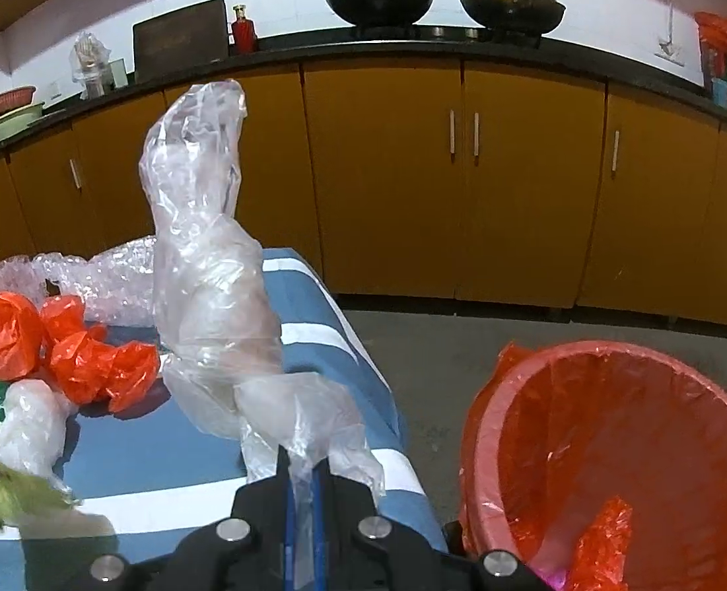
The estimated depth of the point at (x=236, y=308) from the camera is 12cm.
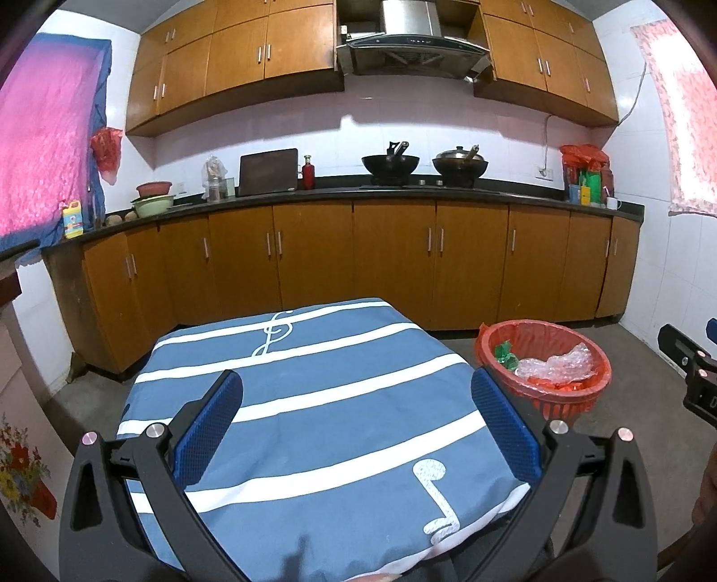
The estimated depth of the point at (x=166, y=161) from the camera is 167cm.
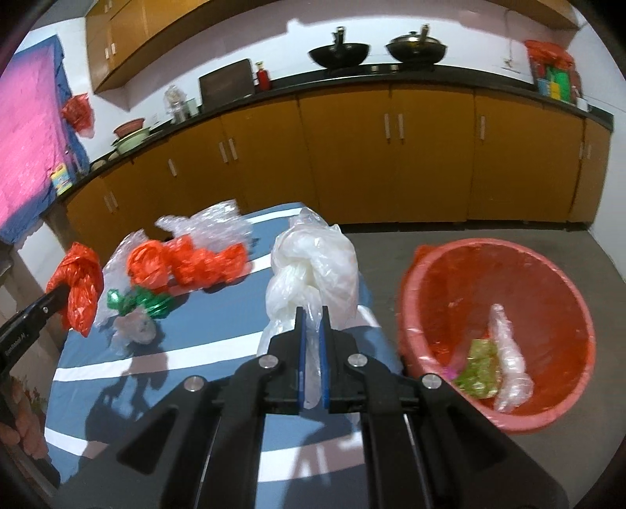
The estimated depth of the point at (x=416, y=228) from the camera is 116cm.
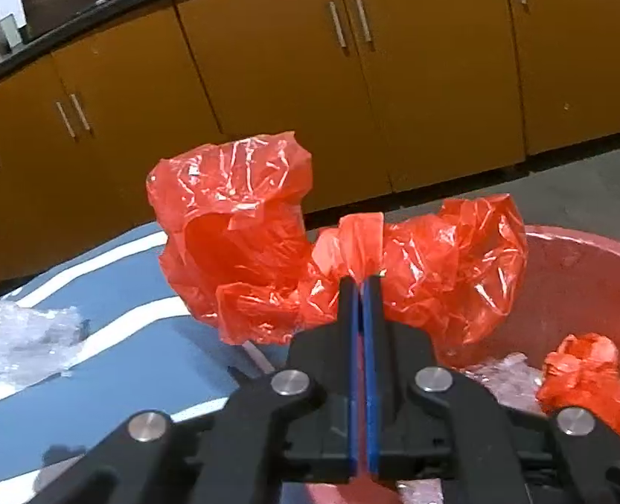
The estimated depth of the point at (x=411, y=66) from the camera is 98cm.
